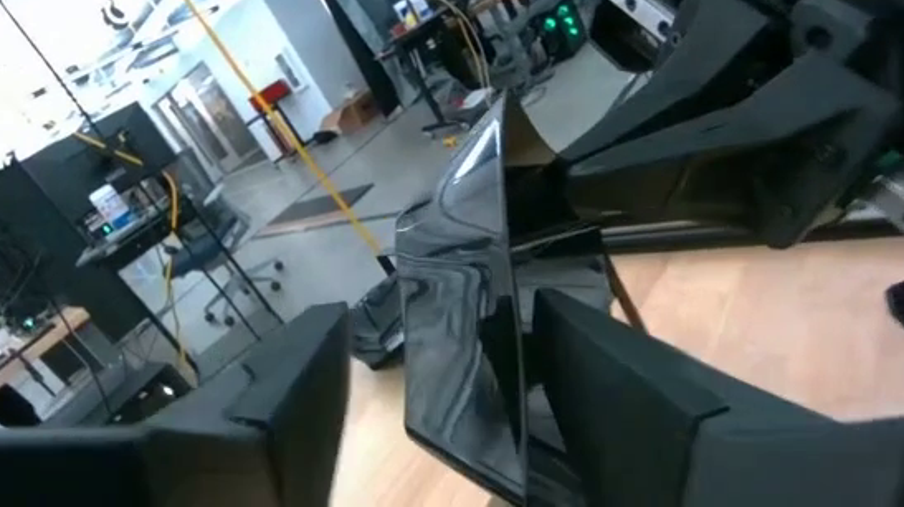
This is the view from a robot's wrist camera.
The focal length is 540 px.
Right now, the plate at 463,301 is 0.6 centimetres from the gripper tips.
